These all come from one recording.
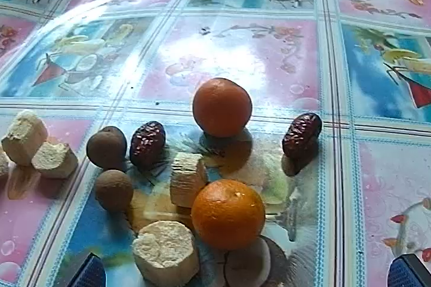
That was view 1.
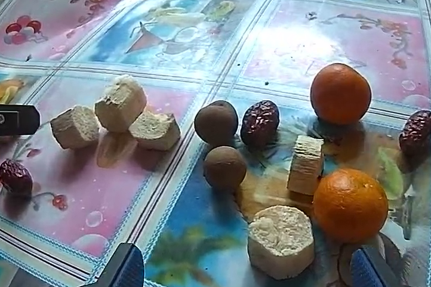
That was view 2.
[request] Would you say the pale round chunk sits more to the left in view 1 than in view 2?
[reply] yes
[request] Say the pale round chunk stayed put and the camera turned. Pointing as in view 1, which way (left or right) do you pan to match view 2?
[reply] left
